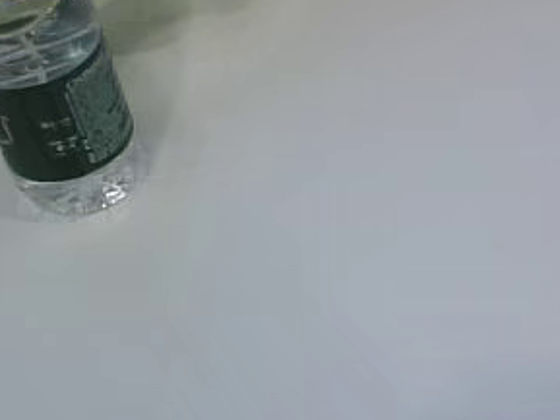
Tell me the distance from the camera to point (514, 353). Round it. Don't use digits. Thirty-eight centimetres.
how far apart point (382, 384) and point (57, 84)
Round it. Don't use digits. Eighteen centimetres.
From this vantage point, how far off is point (500, 126)? Round it. Don't use digits. Forty-seven centimetres.
Point (351, 314) is how far from the camera? Round it. Don't use digits. Forty-one centimetres.
What depth would a depth sensor at the camera report for point (322, 39)? Round it. Don't use digits. Fifty-three centimetres.
Distance between point (194, 415) and point (514, 353) please
Round it. Don't use digits. Thirteen centimetres.
Can you estimate how far point (351, 314) is from point (500, 126)? Round it. Don't use digits. Thirteen centimetres.
